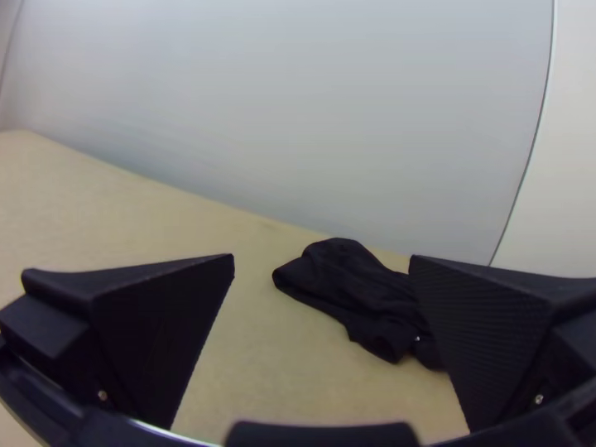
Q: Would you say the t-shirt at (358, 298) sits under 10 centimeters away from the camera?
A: Nope.
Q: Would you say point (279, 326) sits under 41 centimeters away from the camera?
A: Yep.
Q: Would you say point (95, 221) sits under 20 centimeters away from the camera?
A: Nope.
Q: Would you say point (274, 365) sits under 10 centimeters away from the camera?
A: Nope.
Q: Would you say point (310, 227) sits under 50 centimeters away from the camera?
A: Nope.
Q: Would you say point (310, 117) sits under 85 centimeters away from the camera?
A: Yep.
